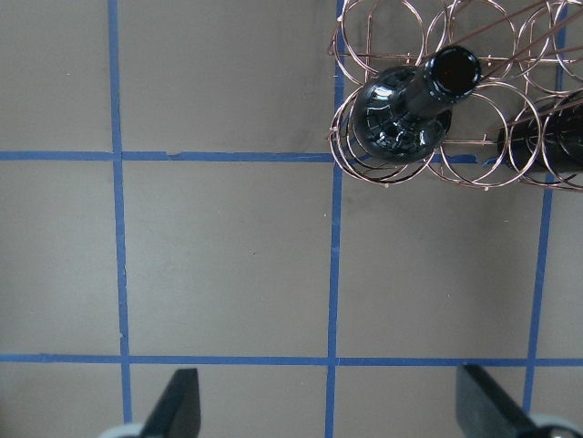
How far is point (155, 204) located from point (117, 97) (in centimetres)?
12.2

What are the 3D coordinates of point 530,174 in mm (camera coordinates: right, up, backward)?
(258, 46, -464)

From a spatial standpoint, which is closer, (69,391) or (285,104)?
(285,104)

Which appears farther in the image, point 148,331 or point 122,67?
point 148,331

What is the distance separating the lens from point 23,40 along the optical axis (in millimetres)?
447

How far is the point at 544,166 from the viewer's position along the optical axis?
1.240 feet

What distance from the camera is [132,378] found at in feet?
1.644

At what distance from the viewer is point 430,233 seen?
47.7cm

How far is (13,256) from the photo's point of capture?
0.480 m

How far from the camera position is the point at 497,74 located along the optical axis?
45.1cm

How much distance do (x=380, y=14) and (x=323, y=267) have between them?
0.923 feet

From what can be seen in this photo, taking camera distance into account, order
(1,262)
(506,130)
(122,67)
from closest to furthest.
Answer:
(506,130), (122,67), (1,262)

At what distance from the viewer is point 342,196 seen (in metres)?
0.471

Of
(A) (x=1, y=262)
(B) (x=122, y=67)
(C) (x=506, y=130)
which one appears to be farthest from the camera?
(A) (x=1, y=262)

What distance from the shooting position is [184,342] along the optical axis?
495mm

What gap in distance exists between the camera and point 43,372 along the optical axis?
500mm

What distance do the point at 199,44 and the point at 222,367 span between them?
0.366 metres

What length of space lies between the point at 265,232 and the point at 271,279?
5.6 centimetres

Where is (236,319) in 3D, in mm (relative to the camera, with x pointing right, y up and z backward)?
(-71, -121, -491)

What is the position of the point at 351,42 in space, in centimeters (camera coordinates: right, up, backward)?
(5.8, 18.5, -44.9)

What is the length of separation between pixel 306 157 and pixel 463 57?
0.875ft

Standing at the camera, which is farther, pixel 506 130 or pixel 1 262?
pixel 1 262

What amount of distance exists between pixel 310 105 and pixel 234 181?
0.117 meters
